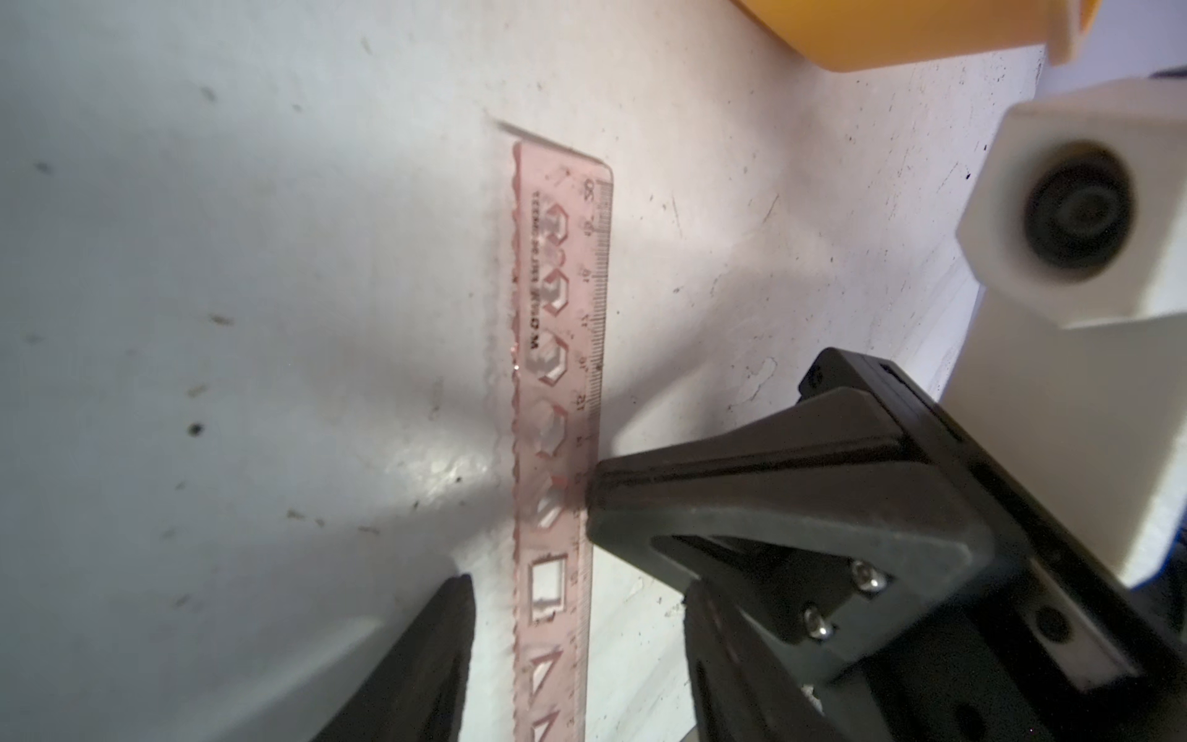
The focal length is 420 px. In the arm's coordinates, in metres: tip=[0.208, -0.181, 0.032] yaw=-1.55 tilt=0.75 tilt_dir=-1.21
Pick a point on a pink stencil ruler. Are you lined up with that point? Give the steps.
Pink stencil ruler: pixel (562, 183)
Spot straight below the gripper: (533, 554)
Error right in the image: about 0.009 m
Error up in the image: about 0.086 m
Image right, in the arm's axes = (cos(yaw), sin(yaw)) = (cos(-1.55), sin(-1.55)) = (0.021, -1.000)
Image up, in the arm's axes = (-sin(yaw), cos(yaw)) = (1.000, 0.021)
Move = error right * image right + error up * image up = 0.009 * (0.021, -1.000) + 0.086 * (1.000, 0.021) = (0.086, -0.007) m
Goal = tip + move = (0.208, -0.181) + (0.086, -0.007) = (0.294, -0.188) m
Distance to move = sqrt(0.086^2 + (-0.007)^2) = 0.086 m
Lined up (within 0.02 m)? 0.086 >= 0.02, so no
